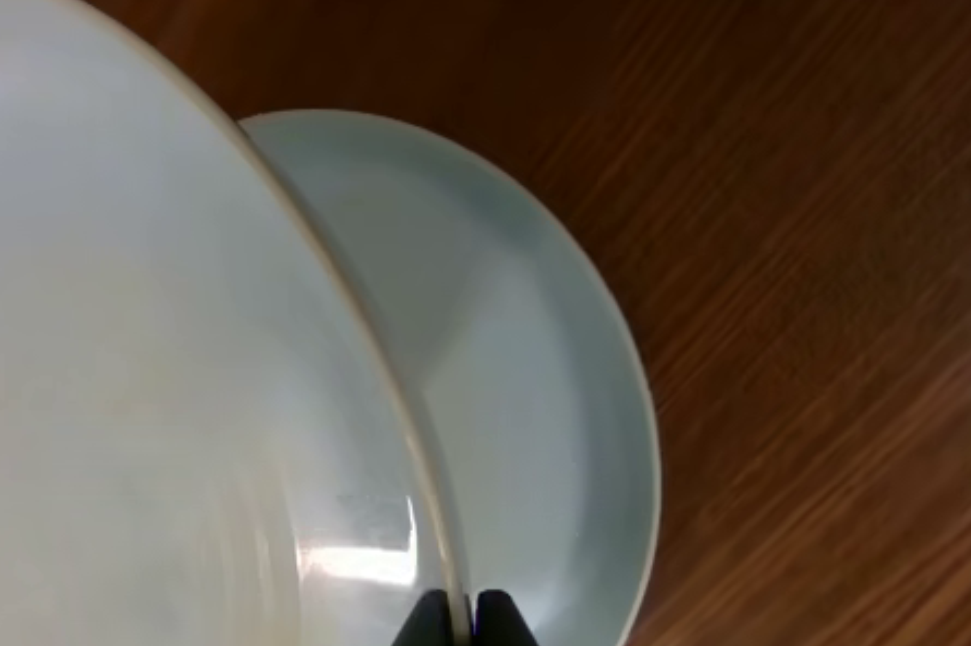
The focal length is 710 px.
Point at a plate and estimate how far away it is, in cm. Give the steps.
Location: (463, 265)
Edge pixels: (382, 118), (629, 626)
Size in the image = √((629 - 382)² + (626 - 118)²) = 565 px
Real size ≈ 14.9 cm
Distance from the camera = focal length · real size / size in the image = 710 · 14.9 / 565 = 18.7 cm
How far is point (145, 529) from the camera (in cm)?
10.9
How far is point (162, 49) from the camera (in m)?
0.21
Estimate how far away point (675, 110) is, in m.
0.17
